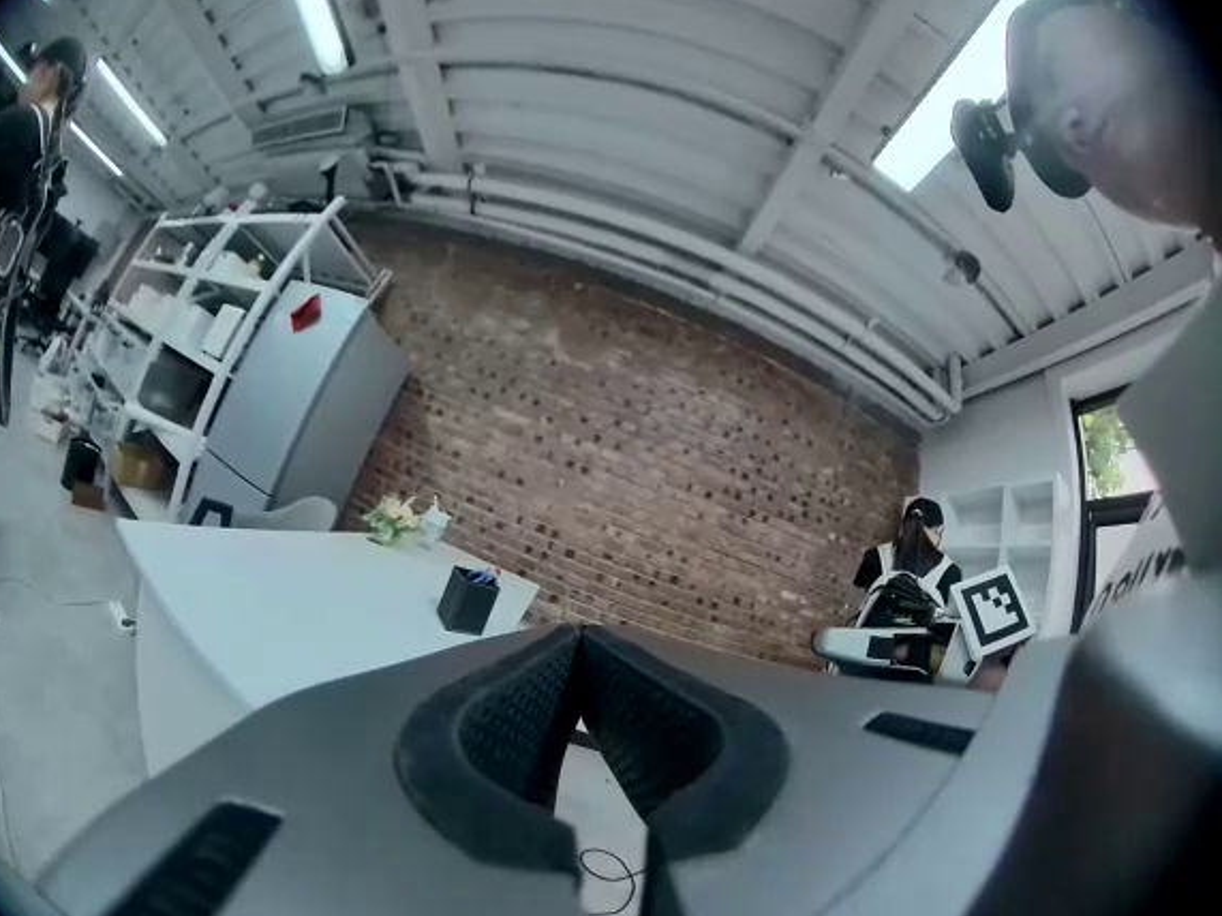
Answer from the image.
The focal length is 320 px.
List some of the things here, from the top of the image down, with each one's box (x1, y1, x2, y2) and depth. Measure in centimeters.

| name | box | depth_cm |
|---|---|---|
| flower bouquet | [362, 494, 419, 546] | 95.3 |
| white chair | [190, 497, 338, 533] | 89.3 |
| black pen holder | [437, 567, 499, 636] | 62.1 |

